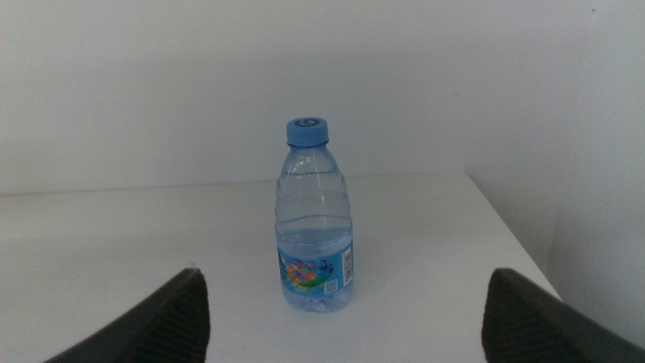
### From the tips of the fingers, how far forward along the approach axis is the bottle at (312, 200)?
Approx. 23.0cm.

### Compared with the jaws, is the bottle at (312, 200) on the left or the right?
left

